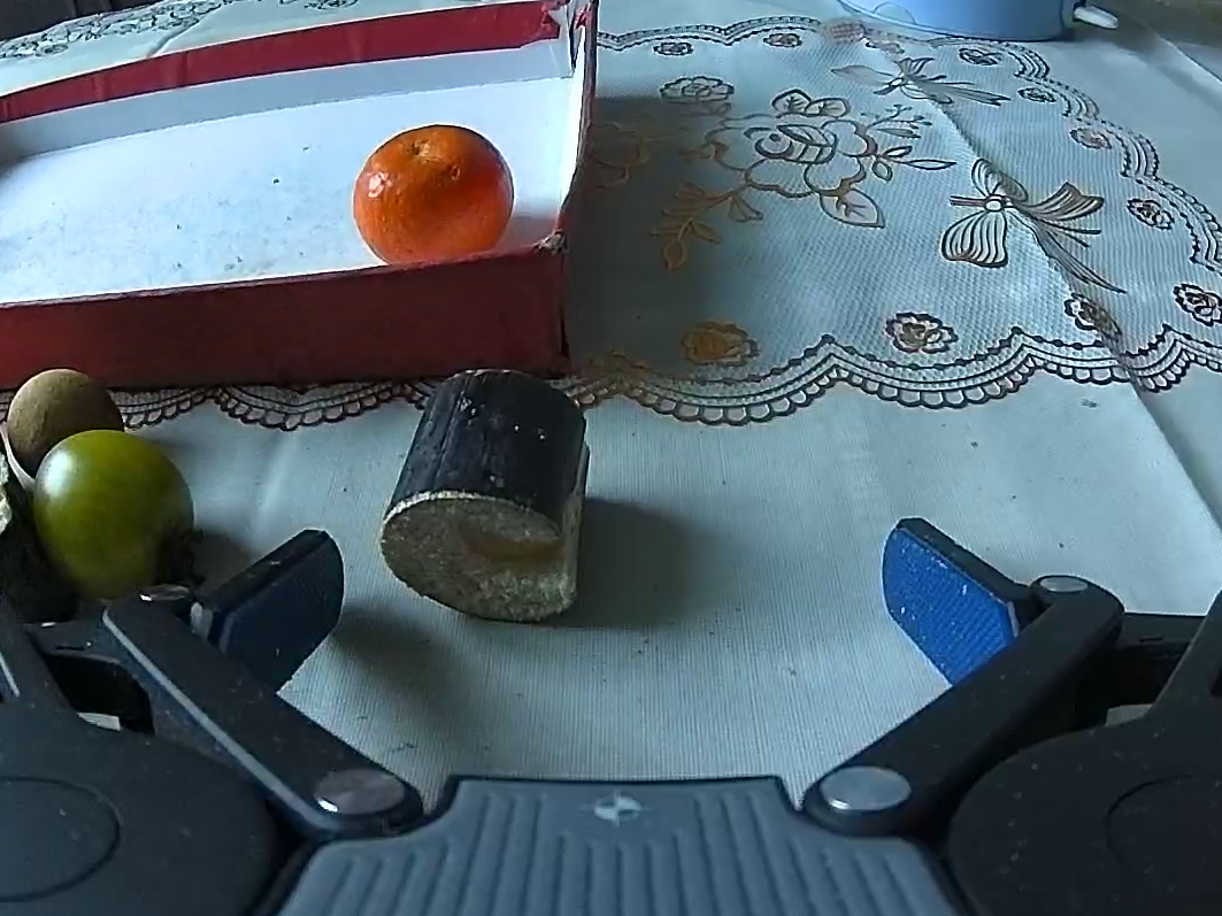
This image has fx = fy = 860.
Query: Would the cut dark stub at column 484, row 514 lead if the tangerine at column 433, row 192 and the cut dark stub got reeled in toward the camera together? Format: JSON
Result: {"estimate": "yes"}
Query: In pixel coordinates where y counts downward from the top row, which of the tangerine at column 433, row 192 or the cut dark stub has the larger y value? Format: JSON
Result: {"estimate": "the cut dark stub"}
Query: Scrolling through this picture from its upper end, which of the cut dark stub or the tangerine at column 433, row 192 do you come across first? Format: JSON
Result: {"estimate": "the tangerine"}
